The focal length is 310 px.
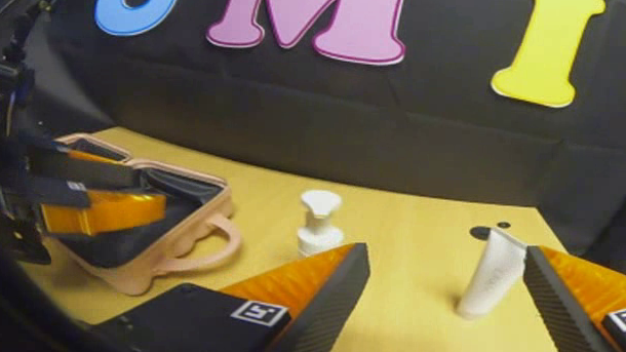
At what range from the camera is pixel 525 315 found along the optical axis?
0.930 feet

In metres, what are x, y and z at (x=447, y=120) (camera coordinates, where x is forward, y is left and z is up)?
(0.497, -0.233, 0.110)

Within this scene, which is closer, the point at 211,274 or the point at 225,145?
the point at 211,274

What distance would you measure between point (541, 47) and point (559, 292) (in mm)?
500

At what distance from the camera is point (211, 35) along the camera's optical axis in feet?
1.79

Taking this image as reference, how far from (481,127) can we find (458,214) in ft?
0.64

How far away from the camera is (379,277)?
0.39 metres

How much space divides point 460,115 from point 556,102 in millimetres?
186

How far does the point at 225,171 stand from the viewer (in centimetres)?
67.2

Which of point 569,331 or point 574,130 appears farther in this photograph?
point 574,130

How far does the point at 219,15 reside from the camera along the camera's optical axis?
1.722 ft

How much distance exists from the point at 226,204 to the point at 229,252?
0.11m

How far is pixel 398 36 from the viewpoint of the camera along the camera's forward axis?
0.44 metres

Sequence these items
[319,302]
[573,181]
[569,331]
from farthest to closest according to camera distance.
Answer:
[573,181]
[319,302]
[569,331]

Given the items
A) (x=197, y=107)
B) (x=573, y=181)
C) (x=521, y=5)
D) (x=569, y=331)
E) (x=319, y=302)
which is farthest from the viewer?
(x=197, y=107)

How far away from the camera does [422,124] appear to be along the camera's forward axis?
1.697ft

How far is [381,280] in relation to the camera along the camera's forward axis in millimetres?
383

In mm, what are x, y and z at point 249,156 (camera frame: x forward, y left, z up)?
(685, 147, 44)

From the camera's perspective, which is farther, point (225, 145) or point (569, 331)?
point (225, 145)

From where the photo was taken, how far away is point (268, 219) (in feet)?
1.71

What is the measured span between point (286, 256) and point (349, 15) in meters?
0.43

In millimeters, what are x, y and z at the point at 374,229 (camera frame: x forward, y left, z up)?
(500, -96, -99)

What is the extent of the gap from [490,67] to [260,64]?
421mm
